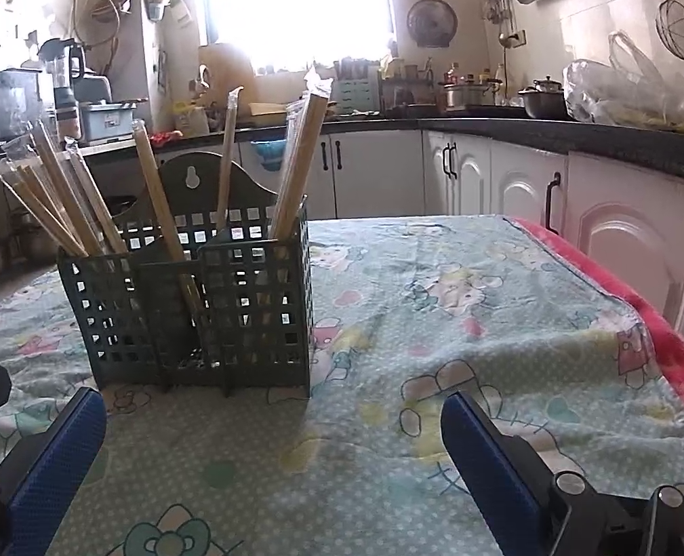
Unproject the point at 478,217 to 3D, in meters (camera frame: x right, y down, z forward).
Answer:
(0.241, -0.104, 0.701)

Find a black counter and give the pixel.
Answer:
(651, 153)

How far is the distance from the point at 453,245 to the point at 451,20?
207.4 cm

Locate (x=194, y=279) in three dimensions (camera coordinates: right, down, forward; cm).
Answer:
(-9.3, 0.1, 25.1)

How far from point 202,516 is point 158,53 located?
8.072ft

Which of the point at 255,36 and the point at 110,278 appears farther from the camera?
the point at 255,36

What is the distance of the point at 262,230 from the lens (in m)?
0.310

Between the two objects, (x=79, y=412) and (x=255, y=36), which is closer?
(x=79, y=412)

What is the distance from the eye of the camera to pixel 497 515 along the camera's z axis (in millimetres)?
77

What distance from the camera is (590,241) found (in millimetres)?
583

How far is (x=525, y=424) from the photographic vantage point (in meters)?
0.229

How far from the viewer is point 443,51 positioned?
2.072m

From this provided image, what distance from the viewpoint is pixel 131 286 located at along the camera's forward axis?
0.829ft

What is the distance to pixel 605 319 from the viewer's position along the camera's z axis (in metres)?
0.322

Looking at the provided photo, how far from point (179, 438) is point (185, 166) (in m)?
0.199

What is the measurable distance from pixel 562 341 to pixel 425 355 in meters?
0.110

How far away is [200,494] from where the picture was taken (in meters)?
0.187

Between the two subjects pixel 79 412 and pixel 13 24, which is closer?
pixel 79 412
